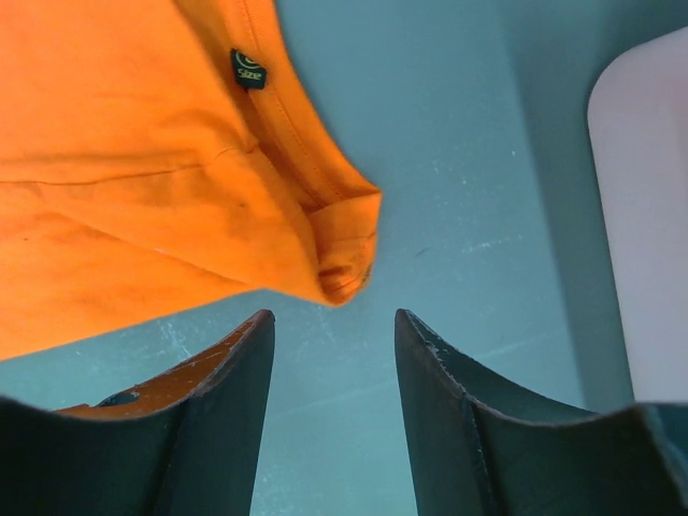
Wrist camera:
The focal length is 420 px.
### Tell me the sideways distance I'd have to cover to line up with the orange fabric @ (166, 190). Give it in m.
0.071 m left

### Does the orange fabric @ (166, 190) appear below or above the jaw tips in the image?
above

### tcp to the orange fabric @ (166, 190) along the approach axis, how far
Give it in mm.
56 mm

